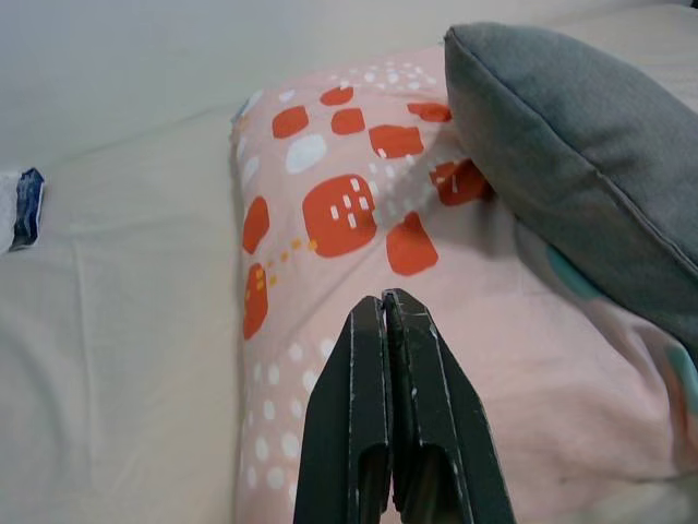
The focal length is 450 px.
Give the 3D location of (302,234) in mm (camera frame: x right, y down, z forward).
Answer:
(-42, -22, 378)

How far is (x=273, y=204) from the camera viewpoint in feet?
1.376

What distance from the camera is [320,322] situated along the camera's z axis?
321 millimetres

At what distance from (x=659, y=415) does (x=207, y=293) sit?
455 mm

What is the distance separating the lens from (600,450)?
0.983 ft

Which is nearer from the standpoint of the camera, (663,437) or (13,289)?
(663,437)

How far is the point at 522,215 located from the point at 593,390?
129mm

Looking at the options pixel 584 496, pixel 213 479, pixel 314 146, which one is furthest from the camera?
pixel 314 146

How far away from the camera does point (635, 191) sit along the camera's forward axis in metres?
0.250

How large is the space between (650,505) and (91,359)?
56.5 centimetres

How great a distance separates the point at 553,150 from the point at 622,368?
0.160 m

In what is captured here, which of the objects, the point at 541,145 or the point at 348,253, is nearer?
the point at 541,145

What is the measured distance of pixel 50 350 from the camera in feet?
1.726

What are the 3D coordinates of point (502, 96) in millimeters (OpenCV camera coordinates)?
(83, -90, 242)

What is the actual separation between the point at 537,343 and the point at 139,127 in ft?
2.578

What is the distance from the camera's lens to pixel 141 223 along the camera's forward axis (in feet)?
2.111

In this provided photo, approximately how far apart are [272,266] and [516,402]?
217 mm

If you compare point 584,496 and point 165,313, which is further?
point 165,313

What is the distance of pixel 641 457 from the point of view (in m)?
0.305

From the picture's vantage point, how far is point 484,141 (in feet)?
0.913

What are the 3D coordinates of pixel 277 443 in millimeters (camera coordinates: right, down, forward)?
(-50, 125, 298)

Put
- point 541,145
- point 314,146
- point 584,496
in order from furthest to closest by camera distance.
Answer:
point 314,146, point 584,496, point 541,145

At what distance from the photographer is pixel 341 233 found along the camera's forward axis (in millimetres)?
365
